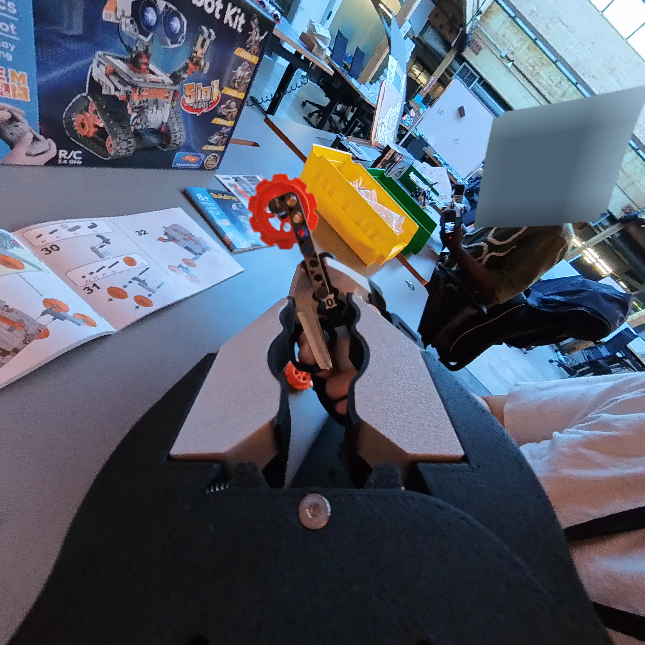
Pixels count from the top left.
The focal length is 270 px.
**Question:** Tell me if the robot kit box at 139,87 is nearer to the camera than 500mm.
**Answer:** yes

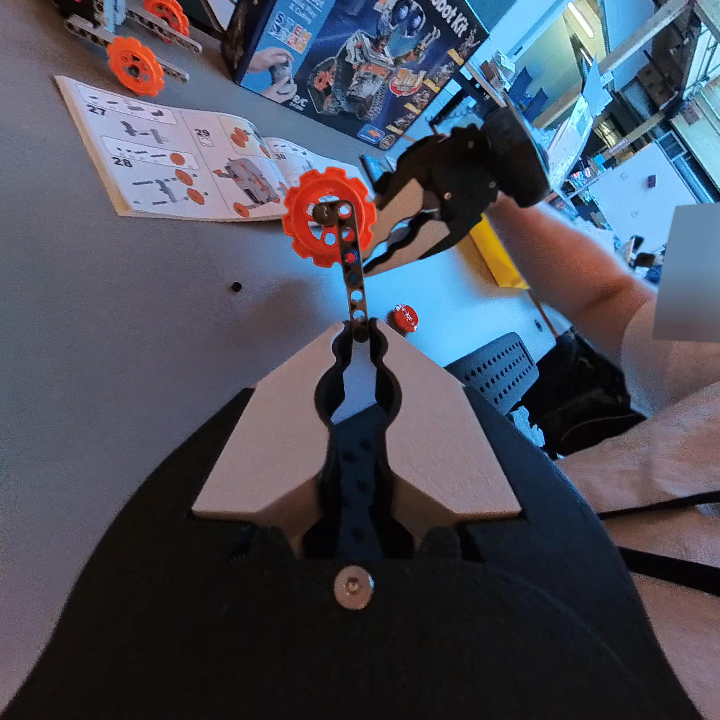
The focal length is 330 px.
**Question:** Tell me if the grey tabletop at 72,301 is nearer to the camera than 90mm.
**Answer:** no

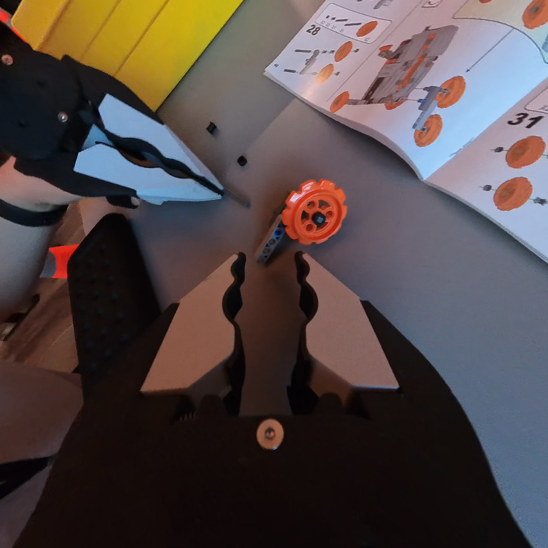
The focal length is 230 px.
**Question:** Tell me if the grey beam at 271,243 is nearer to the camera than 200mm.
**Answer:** yes

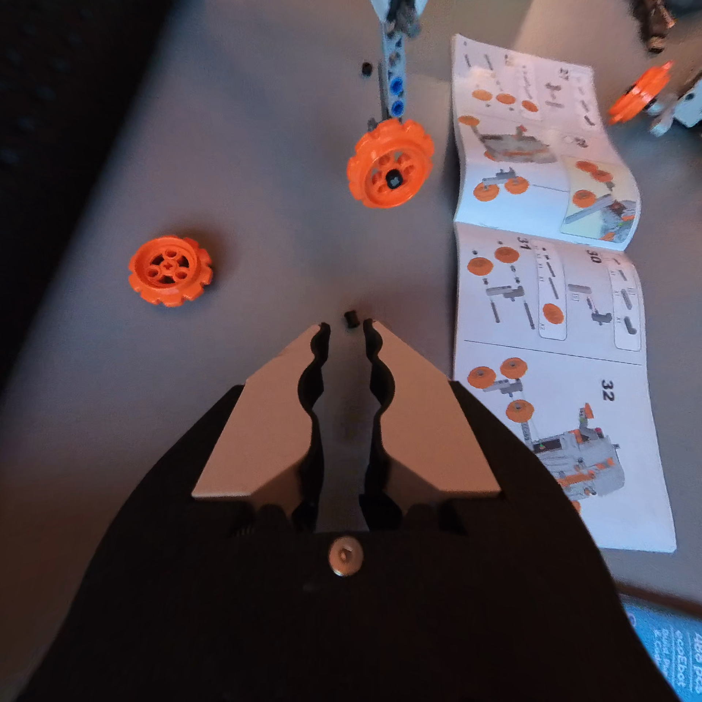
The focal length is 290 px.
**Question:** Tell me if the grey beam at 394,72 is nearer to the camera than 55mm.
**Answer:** no

